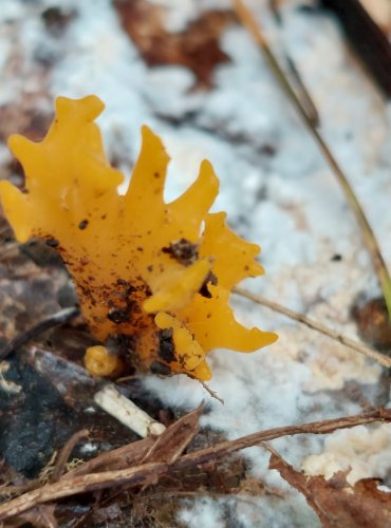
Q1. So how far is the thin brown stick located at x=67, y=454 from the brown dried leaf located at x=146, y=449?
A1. As the crow flies, the thin brown stick located at x=67, y=454 to the brown dried leaf located at x=146, y=449 is 1.0 cm.

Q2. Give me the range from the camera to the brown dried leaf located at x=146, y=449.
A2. The brown dried leaf located at x=146, y=449 sits 15.2 cm from the camera.

